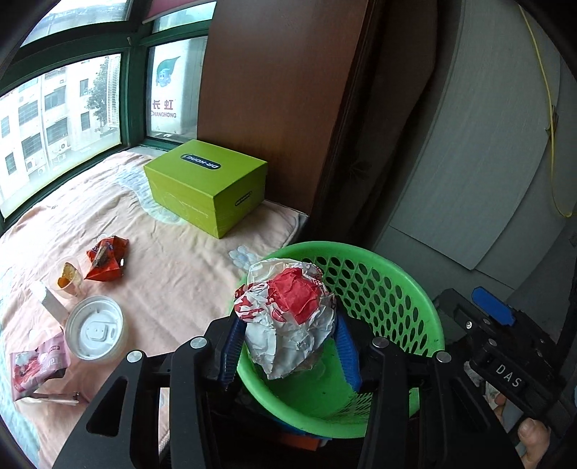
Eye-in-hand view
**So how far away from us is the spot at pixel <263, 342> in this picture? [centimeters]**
9.5 cm

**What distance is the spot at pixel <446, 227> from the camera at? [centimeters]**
54.0 cm

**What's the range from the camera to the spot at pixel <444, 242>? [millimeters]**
568 mm

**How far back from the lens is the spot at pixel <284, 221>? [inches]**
16.1 in

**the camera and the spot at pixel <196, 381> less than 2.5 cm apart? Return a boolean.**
False

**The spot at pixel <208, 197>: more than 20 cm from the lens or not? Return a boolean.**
True

